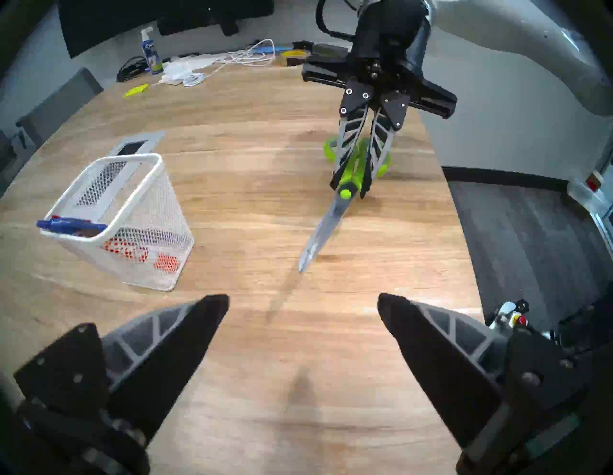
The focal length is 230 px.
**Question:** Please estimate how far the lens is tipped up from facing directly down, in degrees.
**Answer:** 37°

